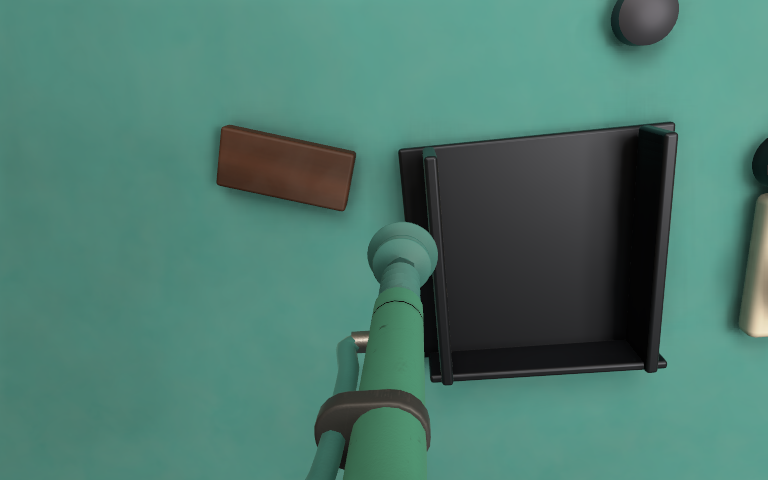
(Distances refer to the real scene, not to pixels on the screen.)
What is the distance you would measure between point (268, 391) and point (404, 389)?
41.5cm

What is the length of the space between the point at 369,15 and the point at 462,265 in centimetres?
21.8

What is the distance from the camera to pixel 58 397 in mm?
516

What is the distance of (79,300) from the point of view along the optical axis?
1.560 feet

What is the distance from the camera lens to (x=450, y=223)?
0.424 meters

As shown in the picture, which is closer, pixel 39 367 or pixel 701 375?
pixel 701 375

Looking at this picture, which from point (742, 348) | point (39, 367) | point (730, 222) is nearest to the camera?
point (730, 222)

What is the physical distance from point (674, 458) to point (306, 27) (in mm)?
541

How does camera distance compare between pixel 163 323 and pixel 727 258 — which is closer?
pixel 727 258

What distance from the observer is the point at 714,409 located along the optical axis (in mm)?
484

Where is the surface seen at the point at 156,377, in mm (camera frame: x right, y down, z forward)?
(-231, 139, 501)

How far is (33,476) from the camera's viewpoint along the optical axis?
0.554m

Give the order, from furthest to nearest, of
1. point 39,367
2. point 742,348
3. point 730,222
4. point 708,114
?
point 39,367 > point 742,348 > point 730,222 > point 708,114

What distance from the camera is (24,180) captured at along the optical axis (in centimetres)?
43.7

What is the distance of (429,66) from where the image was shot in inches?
15.34

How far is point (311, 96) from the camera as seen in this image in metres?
0.401

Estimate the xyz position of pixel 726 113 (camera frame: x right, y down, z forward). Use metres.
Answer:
(0.271, -0.100, 0.391)

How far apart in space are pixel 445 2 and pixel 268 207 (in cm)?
22.0

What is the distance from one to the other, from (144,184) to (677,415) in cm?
54.9

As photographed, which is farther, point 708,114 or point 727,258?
point 727,258

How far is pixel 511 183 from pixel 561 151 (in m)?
0.046

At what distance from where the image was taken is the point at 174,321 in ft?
1.569

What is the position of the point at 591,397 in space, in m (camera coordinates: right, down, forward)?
(0.204, 0.155, 0.486)
